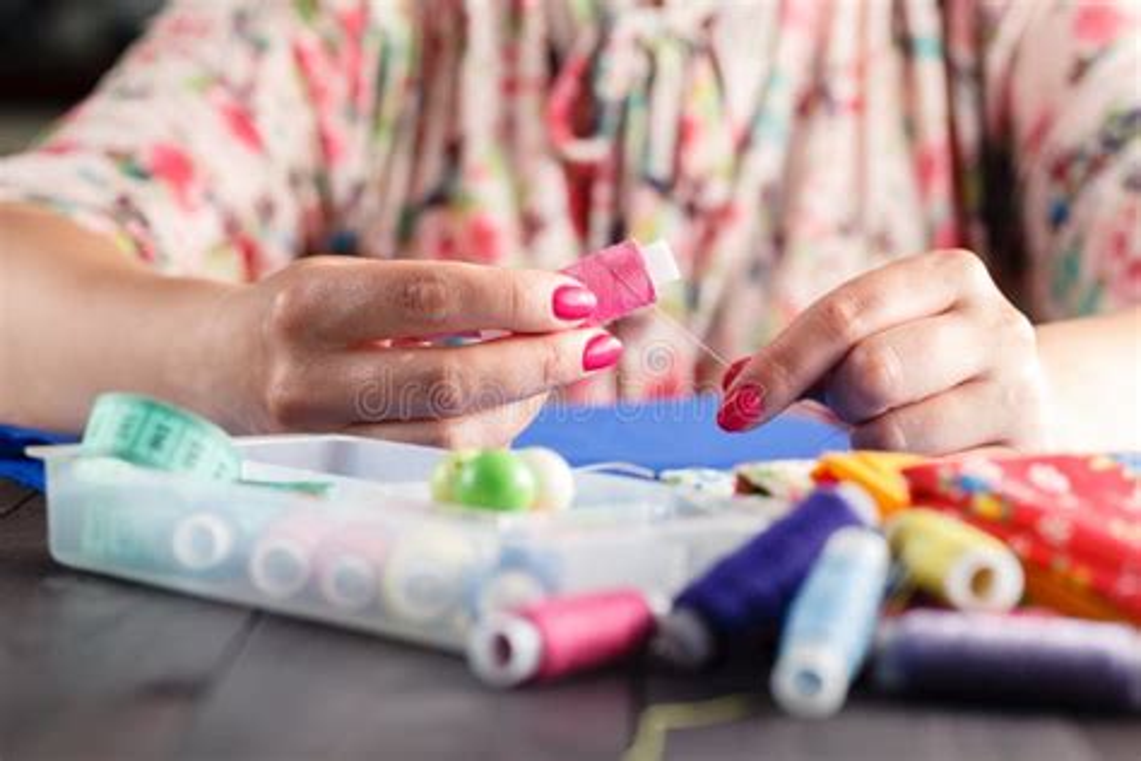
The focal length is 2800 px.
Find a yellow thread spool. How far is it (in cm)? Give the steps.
Location: (956, 559)
Opposite edges: (889, 523), (1021, 596)
Size in the image = sqrt((1021 - 889)^2 + (596 - 523)^2) = 151 px
Physical size: about 3.6 cm
Distance from the camera = focal length * physical size / size in the image = 2800 * 3.6 / 151 = 66.8 cm
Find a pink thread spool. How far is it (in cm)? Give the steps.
Location: (559, 636)
Opposite edges: (468, 658), (660, 608)
Size in the image = sqrt((660 - 468)^2 + (658 - 608)^2) = 198 px
Physical size: about 4.6 cm
Distance from the camera = focal length * physical size / size in the image = 2800 * 4.6 / 198 = 65.1 cm
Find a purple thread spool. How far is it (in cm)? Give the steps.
Location: (757, 579)
Opposite edges: (660, 658), (860, 490)
Size in the image = sqrt((860 - 660)^2 + (658 - 490)^2) = 261 px
Physical size: about 6.1 cm
Distance from the camera = focal length * physical size / size in the image = 2800 * 6.1 / 261 = 65.4 cm
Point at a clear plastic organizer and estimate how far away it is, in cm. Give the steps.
Location: (371, 538)
Opposite edges: (54, 523), (754, 531)
Size in the image = sqrt((754 - 54)^2 + (531 - 523)^2) = 700 px
Physical size: about 17.3 cm
Distance from the camera = focal length * physical size / size in the image = 2800 * 17.3 / 700 = 69.2 cm
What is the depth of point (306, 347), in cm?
90.8
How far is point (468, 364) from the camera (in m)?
0.876
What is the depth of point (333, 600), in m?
0.686
